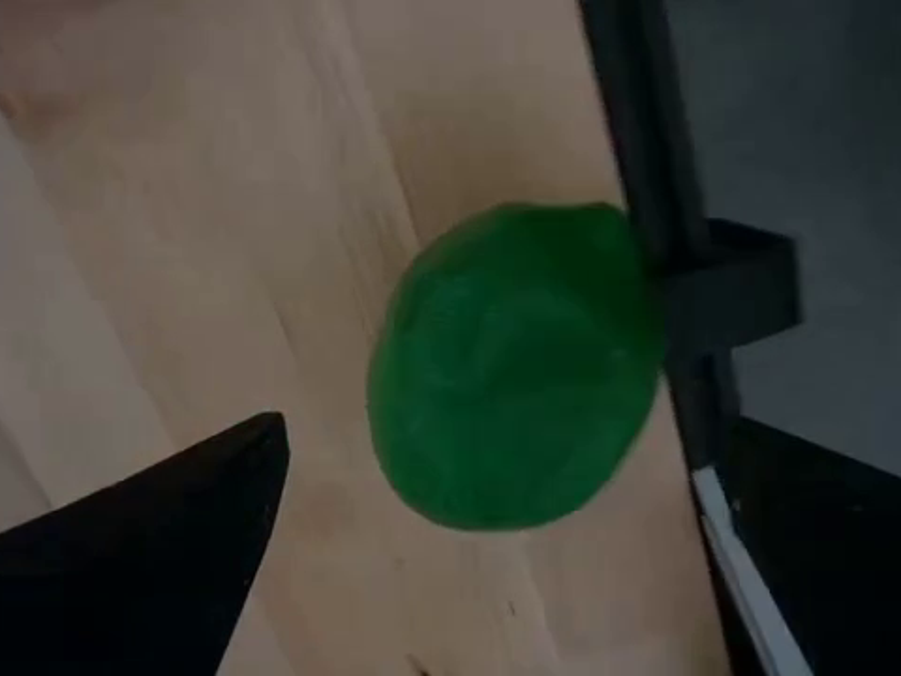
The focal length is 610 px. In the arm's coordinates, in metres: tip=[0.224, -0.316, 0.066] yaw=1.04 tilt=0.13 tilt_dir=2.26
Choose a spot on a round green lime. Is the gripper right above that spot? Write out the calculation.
Round green lime: pixel (519, 350)
Spot straight below the gripper: (503, 414)
Gap right in the image: about 0.002 m
Gap up in the image: about 0.014 m
Image right, in the arm's axes = (cos(yaw), sin(yaw)) = (cos(1.04), sin(1.04)) = (0.506, 0.862)
Image up, in the arm's axes = (-sin(yaw), cos(yaw)) = (-0.862, 0.506)
Move = gap right * image right + gap up * image up = 0.002 * (0.506, 0.862) + 0.014 * (-0.862, 0.506) = (-0.011, 0.009) m
Target = tip + move = (0.224, -0.316) + (-0.011, 0.009) = (0.213, -0.307) m
Length of the move = sqrt((-0.011)^2 + 0.009^2) = 0.014 m
Lined up (within 0.02 m)? 0.014 < 0.02, so yes
